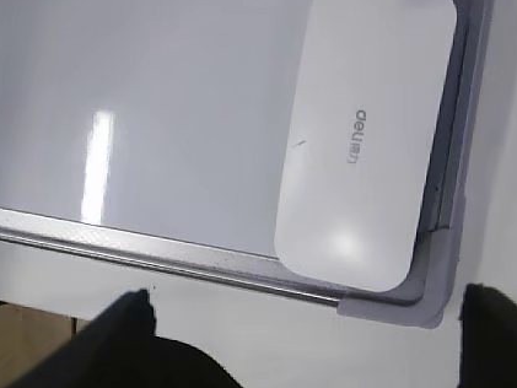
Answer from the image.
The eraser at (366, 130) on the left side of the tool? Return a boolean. False
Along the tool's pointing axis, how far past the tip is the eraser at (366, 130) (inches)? 5.6in forward.
